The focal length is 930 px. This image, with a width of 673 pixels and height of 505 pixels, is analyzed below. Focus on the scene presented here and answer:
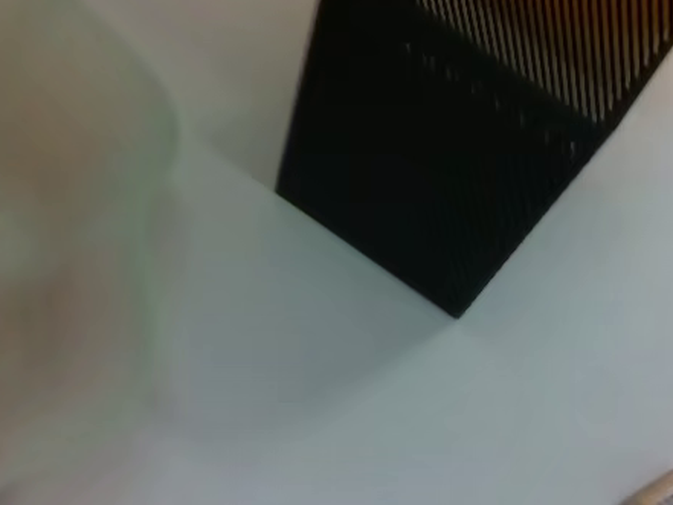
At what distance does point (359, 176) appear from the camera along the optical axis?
25.7 cm

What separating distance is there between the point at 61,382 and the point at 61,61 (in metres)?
0.087

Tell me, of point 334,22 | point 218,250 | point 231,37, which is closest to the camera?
point 334,22

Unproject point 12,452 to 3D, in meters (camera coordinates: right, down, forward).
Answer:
(-0.079, 0.049, 0.226)

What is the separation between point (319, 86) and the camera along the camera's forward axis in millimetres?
235

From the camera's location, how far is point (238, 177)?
11.54 inches

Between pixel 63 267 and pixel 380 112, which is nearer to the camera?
pixel 380 112

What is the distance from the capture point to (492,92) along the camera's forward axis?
0.201 meters

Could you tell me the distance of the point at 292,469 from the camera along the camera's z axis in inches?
10.16

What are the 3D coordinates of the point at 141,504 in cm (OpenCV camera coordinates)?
(-5.2, 6.7, 24.8)

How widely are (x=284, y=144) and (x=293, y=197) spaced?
0.023 meters

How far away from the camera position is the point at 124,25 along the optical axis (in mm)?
310

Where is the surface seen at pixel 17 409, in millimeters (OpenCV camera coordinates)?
(-85, 42, 247)

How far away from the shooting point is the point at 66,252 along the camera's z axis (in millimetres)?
256

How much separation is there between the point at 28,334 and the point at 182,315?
0.143 ft

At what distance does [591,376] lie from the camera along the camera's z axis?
28.4cm

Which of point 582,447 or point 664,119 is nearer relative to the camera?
point 582,447

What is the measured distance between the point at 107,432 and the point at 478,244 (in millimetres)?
113

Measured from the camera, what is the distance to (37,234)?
26.7 cm

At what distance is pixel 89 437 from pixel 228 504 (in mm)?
43

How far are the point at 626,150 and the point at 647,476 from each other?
11.0 centimetres

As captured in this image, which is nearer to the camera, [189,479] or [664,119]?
[189,479]

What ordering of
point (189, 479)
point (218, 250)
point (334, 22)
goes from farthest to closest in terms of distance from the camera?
point (218, 250), point (189, 479), point (334, 22)
